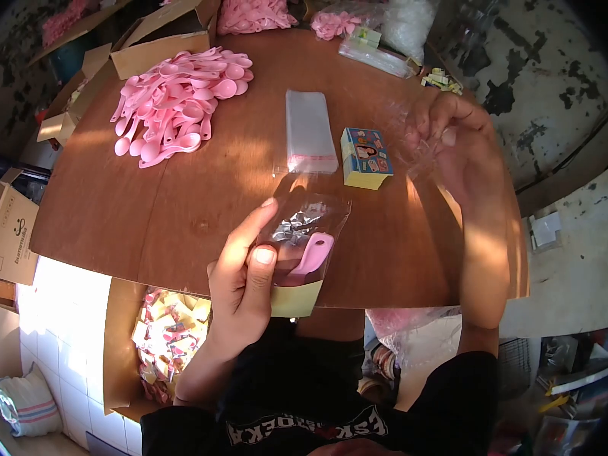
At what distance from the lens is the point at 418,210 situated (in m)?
0.39

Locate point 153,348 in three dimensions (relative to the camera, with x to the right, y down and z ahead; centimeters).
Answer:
(-61.3, 49.6, 72.9)

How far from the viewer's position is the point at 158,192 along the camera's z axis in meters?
0.31

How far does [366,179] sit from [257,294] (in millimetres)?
257

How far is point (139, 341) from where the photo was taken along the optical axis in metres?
0.71

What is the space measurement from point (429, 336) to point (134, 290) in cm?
104.5

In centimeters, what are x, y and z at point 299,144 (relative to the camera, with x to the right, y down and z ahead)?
(-0.6, -13.6, 36.9)

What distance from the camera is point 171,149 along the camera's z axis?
0.33 meters

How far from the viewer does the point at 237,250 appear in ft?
0.54

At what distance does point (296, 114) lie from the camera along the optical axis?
39.1 centimetres

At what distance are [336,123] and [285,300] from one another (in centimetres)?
33.8

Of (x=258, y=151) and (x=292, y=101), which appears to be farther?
(x=292, y=101)

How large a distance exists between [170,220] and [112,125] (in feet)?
0.96

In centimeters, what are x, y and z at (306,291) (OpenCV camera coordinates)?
(0.3, 6.2, 22.6)

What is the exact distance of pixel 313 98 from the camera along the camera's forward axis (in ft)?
1.35

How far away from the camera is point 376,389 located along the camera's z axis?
948 mm

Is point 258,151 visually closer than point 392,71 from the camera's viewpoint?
Yes

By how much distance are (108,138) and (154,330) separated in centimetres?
74.7

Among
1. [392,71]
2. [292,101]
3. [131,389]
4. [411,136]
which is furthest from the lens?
[131,389]

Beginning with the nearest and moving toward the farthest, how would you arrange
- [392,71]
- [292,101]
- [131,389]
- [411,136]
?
1. [411,136]
2. [292,101]
3. [392,71]
4. [131,389]

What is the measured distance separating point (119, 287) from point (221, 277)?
81.4cm

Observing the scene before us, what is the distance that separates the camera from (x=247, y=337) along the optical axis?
18.7 centimetres

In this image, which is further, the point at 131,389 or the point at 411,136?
the point at 131,389
